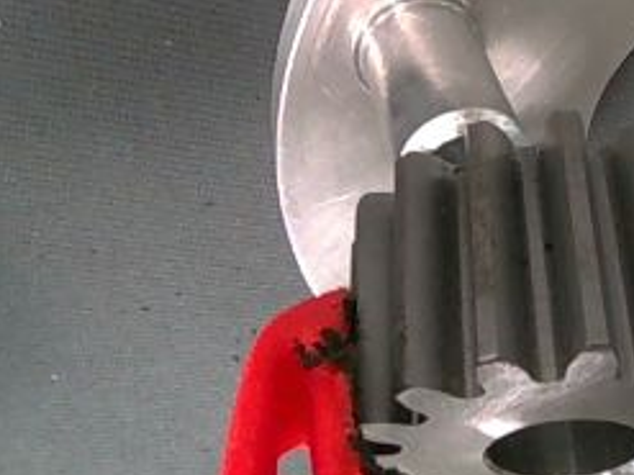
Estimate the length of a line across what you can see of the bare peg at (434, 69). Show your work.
Actual size ~ 1.5 cm
Opposite edges: (373, 94), (485, 49)
Apparent size = sqrt((485 - 373)**2 + (94 - 49)**2) = 121 px
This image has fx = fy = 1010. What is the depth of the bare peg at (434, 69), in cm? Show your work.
Distance = focal length * actual size / apparent size = 1010 * 1.5 / 121 = 12.5 cm
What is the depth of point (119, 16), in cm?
12.3
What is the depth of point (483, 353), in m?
0.080
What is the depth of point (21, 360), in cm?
15.2
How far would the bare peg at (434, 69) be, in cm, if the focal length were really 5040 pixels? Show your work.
Distance = focal length * actual size / apparent size = 5040 * 1.5 / 121 = 62.5 cm
